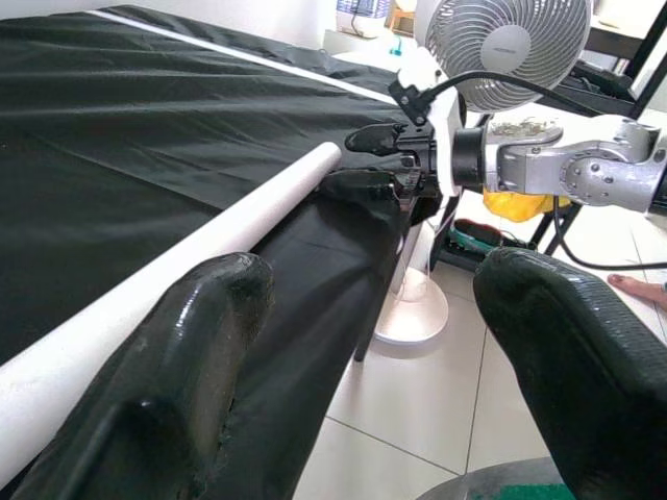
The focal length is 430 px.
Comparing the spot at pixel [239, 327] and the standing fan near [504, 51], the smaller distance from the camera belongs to the spot at pixel [239, 327].
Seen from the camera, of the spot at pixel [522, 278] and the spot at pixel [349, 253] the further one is the spot at pixel [349, 253].
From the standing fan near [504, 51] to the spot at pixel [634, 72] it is 705 millimeters.
